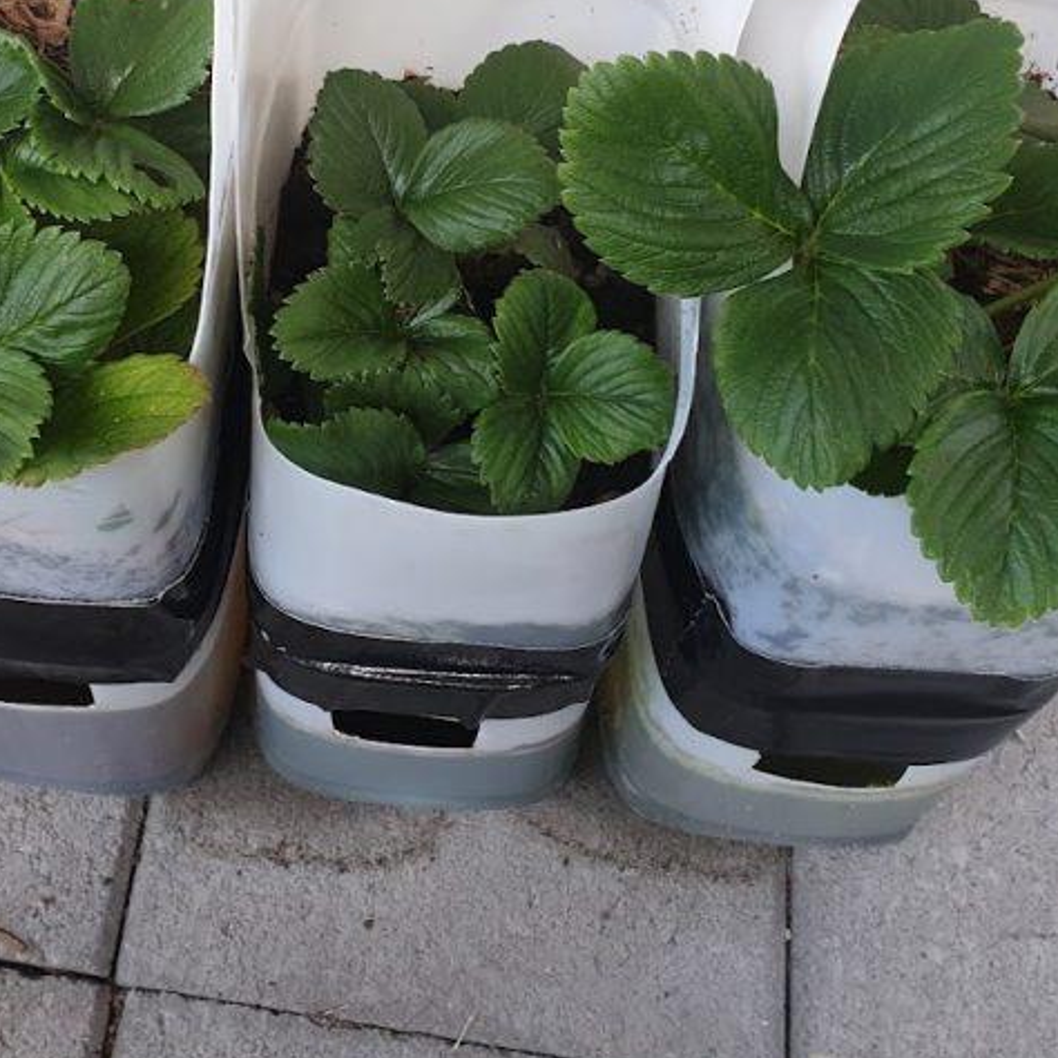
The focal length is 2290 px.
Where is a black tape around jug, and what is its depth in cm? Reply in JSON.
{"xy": [815, 690], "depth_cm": 60.3}
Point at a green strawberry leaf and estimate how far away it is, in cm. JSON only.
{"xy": [679, 172], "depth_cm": 50.6}
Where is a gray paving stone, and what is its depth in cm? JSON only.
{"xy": [467, 922], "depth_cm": 74.0}
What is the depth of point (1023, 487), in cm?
49.9
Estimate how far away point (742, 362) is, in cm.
50.1
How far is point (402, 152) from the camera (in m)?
0.573
